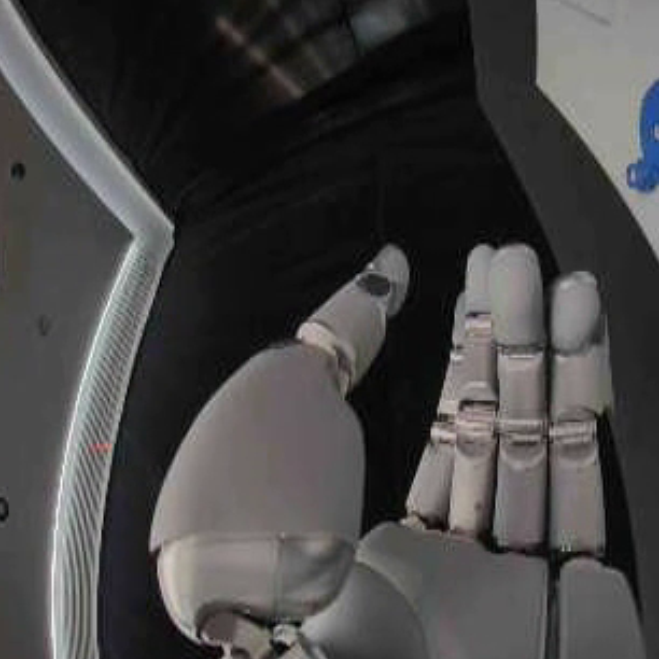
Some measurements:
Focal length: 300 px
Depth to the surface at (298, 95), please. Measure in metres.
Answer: About 1.050 m from the camera.
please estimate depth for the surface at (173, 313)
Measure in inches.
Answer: 53.7 in or so.
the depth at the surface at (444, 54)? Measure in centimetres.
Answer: Approximately 79.9 cm.
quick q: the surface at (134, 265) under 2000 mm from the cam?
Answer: Yep
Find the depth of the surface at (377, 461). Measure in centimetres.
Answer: The depth is 62.4 cm.
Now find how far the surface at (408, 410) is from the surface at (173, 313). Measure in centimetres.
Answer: Straight line: 122.1 cm.
